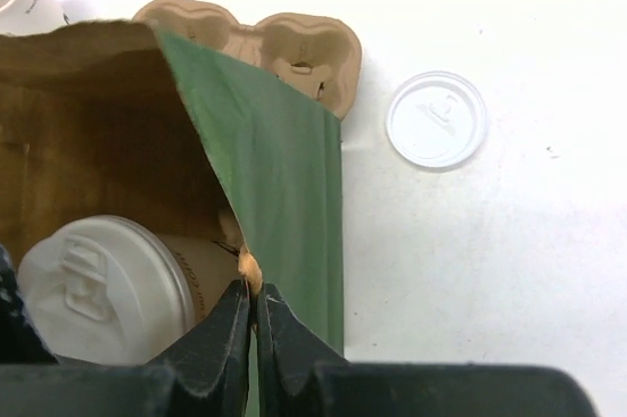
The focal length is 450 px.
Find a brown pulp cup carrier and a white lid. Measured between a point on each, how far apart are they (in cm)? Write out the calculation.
Brown pulp cup carrier: pixel (312, 51), depth ~ 42.1 cm
White lid: pixel (438, 116), depth ~ 43.3 cm
Offset across the image ~ 13.7 cm
Depth offset = 43.3 - 42.1 = 1.2 cm
Distance = sqrt(offset across the image**2 + depth offset**2) = sqrt(13.7**2 + 1.2**2) = 13.8 cm
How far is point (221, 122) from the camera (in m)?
0.138
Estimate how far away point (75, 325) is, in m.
0.177
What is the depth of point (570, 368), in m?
0.405
